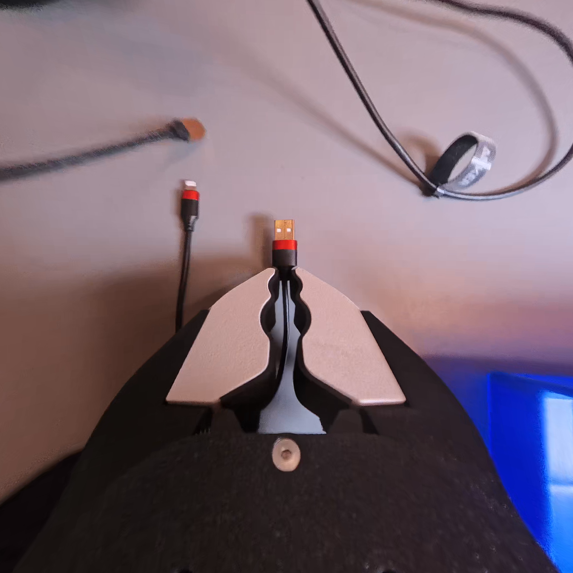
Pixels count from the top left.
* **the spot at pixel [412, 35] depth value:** 0.166 m
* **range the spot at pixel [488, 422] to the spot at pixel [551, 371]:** 0.054 m
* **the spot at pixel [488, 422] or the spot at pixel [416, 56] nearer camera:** the spot at pixel [488, 422]
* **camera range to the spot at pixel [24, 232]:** 0.163 m
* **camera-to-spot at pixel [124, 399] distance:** 0.064 m
